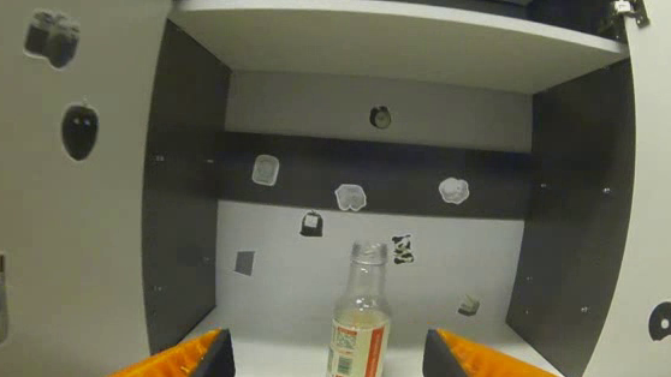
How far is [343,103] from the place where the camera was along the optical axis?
0.541 m

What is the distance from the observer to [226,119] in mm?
546

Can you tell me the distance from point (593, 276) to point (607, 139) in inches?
6.71

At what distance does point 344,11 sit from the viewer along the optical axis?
313 millimetres

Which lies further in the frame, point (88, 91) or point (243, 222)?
point (243, 222)

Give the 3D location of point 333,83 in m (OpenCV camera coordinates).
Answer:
(-0.002, -0.174, 0.541)

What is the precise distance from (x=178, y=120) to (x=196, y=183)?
0.104 metres

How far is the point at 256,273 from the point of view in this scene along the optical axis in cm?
54.9

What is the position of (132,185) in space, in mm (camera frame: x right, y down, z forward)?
(-163, -1, 279)

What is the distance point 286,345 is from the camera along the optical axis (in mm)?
473

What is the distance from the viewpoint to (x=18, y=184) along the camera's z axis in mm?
153

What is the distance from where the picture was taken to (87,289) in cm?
21.6

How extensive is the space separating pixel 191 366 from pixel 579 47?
1.400 feet

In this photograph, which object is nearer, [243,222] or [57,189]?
[57,189]

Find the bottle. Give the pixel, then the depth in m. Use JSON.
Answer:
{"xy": [360, 319], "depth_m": 0.348}

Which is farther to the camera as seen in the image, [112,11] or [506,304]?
[506,304]

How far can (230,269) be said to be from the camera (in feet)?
1.805

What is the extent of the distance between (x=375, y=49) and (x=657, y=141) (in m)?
0.323

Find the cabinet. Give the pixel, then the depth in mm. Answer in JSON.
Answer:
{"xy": [391, 41], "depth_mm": 382}
